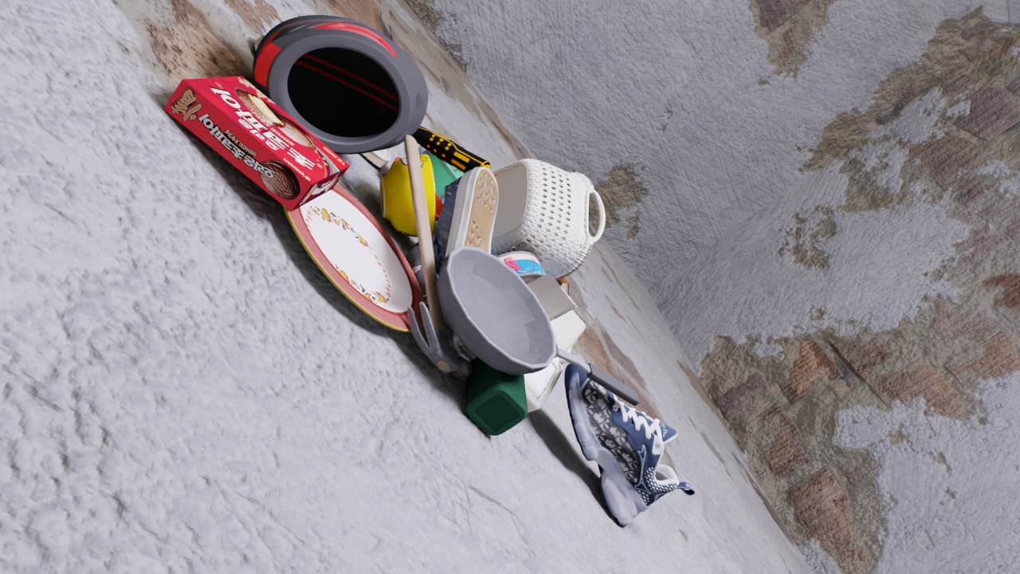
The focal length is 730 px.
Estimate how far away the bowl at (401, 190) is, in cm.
102.8
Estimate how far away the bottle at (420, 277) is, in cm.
96.0
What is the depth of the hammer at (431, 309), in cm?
90.3
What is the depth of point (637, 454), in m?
0.999
